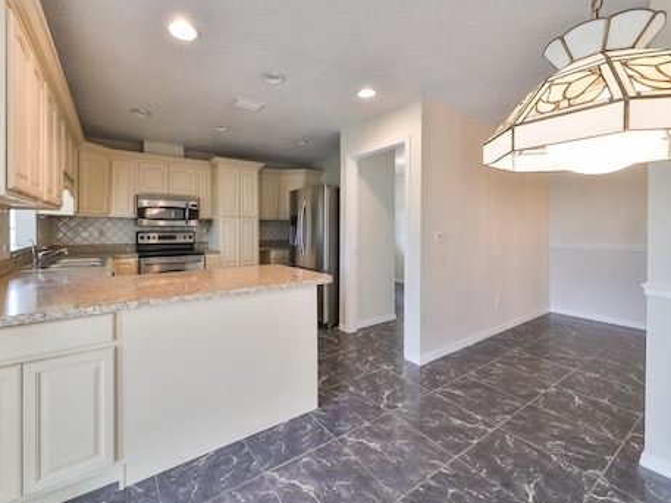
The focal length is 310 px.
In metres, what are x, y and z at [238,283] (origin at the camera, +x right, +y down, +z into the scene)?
(-0.60, 0.18, 1.80)

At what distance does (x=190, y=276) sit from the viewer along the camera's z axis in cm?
202

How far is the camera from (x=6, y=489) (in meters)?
1.18

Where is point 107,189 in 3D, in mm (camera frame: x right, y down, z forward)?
(-2781, -764, 3389)

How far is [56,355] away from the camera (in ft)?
4.03

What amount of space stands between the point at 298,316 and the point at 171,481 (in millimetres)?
1046

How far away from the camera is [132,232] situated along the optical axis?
12.7 ft

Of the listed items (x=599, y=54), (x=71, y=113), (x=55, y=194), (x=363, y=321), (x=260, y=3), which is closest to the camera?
(x=599, y=54)

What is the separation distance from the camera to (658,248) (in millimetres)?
1747

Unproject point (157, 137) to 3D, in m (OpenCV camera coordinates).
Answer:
(-2.27, -1.47, 3.55)

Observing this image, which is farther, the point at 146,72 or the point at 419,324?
the point at 419,324

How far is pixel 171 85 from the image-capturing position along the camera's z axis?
2.24 m

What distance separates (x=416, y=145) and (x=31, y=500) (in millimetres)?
3217

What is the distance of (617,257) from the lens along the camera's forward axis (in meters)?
4.19

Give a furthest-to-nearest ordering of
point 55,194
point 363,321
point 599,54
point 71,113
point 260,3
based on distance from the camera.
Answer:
point 363,321
point 71,113
point 55,194
point 260,3
point 599,54

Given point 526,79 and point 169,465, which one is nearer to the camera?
point 169,465

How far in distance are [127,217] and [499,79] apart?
4281mm

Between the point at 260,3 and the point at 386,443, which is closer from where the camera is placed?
the point at 260,3

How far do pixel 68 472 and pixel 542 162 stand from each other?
2308 mm

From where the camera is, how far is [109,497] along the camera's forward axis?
1.41 m

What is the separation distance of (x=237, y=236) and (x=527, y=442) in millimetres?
3677

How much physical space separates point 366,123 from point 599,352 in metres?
3.20

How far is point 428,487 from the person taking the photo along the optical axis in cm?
163
